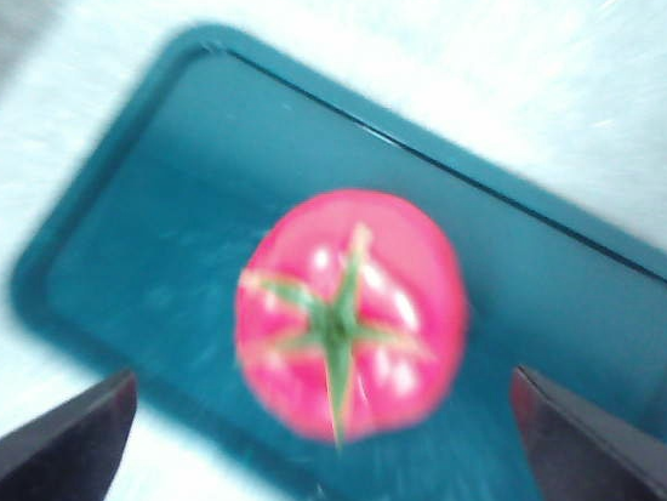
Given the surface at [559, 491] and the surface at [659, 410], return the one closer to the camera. the surface at [559, 491]
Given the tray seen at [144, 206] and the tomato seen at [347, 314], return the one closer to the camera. the tomato
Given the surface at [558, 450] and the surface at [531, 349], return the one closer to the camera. the surface at [558, 450]
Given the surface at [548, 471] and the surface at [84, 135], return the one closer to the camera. the surface at [548, 471]
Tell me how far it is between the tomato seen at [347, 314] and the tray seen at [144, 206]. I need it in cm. 12.2 cm
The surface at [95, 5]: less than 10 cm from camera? nope
